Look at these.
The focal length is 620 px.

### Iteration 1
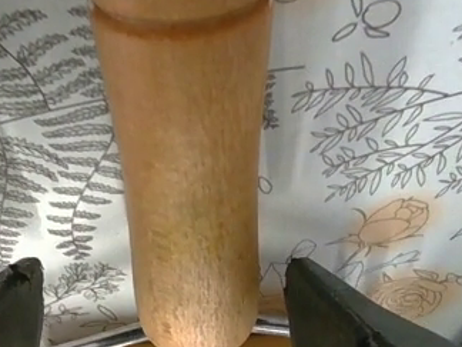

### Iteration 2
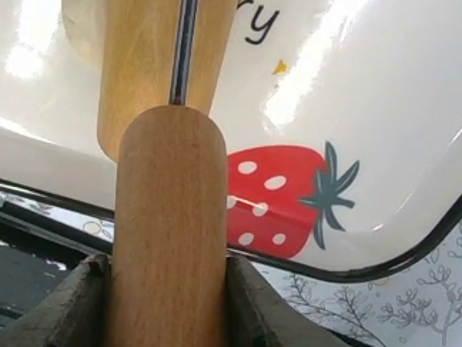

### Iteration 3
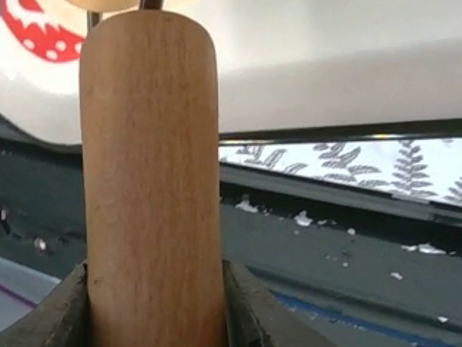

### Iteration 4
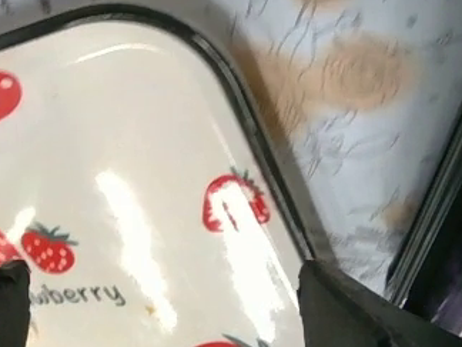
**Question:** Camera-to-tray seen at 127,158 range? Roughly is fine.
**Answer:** 27 centimetres

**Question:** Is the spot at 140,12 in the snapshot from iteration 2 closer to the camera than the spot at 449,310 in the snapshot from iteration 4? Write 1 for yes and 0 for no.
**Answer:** 1

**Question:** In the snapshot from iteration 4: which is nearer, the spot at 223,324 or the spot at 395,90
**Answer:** the spot at 395,90

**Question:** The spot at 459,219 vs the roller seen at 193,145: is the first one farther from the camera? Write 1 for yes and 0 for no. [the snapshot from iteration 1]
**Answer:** 1

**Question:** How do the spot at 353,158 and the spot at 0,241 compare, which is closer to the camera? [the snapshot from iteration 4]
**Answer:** the spot at 353,158

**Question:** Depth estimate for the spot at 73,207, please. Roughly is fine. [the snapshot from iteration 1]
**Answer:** 15 centimetres

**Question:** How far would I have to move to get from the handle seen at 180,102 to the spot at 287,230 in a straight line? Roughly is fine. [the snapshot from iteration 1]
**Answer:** 7 centimetres

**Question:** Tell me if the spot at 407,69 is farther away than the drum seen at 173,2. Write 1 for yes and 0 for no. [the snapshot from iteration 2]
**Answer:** 1

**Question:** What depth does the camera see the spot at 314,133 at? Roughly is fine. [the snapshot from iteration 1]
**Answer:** 14 centimetres

